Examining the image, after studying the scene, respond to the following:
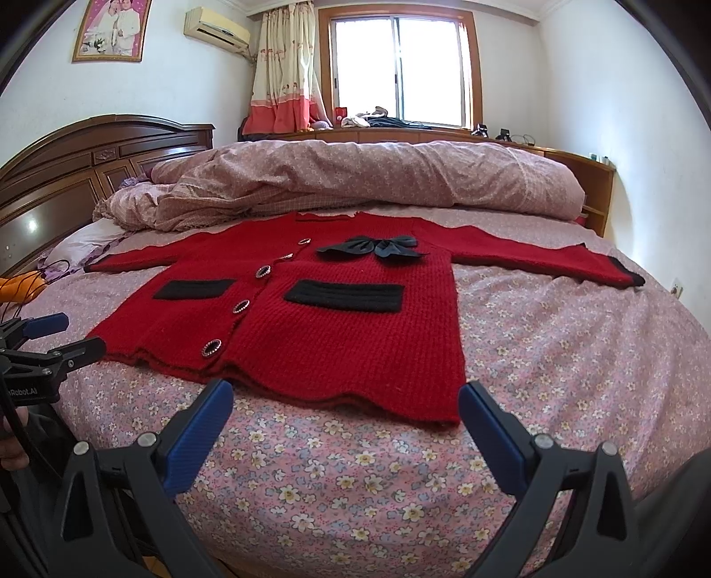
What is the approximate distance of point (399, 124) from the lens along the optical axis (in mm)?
2035

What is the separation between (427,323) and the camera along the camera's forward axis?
0.748 feet

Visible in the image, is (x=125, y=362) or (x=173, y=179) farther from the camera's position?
(x=173, y=179)

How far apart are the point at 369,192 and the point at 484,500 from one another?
0.626 meters

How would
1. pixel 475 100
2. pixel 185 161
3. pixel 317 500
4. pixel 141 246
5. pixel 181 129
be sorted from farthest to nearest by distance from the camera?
1. pixel 475 100
2. pixel 181 129
3. pixel 185 161
4. pixel 141 246
5. pixel 317 500

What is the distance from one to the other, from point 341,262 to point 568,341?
293 mm

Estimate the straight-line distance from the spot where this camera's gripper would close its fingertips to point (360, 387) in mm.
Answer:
46

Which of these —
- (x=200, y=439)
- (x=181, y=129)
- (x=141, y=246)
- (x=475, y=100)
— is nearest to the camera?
(x=200, y=439)

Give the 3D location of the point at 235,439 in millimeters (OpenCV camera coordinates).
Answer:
(-72, 89, 155)

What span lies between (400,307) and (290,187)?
0.483 metres

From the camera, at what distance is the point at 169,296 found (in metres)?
0.301

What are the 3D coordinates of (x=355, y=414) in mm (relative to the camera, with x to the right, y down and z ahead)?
(8, 74, 174)

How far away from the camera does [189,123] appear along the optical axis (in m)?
1.472

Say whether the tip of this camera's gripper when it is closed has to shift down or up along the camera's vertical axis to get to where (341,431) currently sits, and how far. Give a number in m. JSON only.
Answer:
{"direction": "down", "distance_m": 0.045}

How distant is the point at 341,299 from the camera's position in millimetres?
271

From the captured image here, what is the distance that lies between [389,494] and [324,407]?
0.247 ft

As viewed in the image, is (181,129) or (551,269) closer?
(551,269)

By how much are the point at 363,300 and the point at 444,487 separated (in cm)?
18.3

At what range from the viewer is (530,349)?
203mm

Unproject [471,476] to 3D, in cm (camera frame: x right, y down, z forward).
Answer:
(7.5, 10.1, 12.3)

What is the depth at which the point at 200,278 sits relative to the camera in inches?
13.35

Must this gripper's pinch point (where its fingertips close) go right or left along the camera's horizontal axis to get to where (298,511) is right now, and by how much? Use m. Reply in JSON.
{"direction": "left", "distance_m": 0.026}

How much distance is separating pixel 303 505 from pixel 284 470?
25 mm

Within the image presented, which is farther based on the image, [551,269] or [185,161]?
[185,161]

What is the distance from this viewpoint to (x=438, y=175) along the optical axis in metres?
0.585

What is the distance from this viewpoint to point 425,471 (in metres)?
0.132

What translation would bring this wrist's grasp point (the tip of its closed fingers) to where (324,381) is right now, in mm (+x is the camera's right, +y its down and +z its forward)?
(-15, 18, 57)
